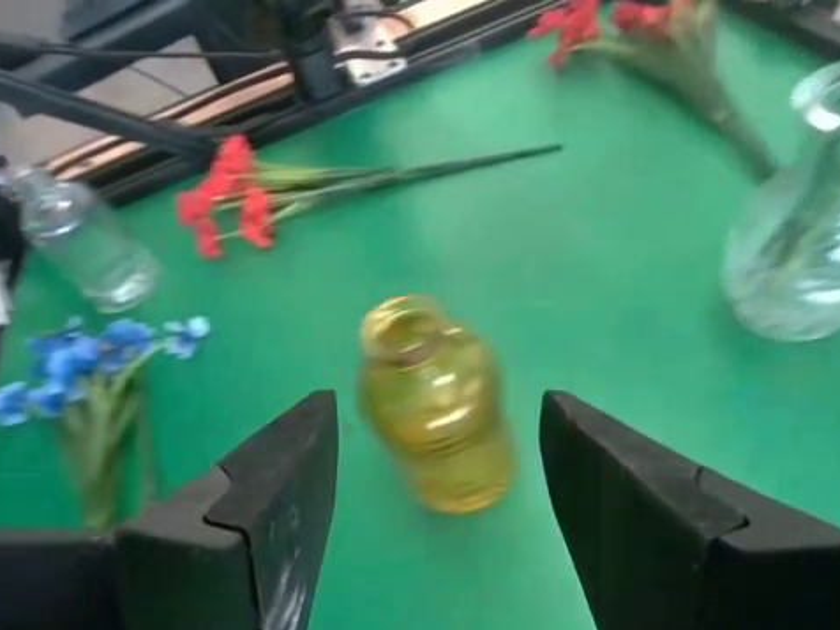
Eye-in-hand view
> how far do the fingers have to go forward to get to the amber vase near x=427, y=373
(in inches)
roughly 4.5 inches
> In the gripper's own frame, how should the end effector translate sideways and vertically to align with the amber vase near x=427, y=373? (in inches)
0.2 inches to the right and 1.8 inches down
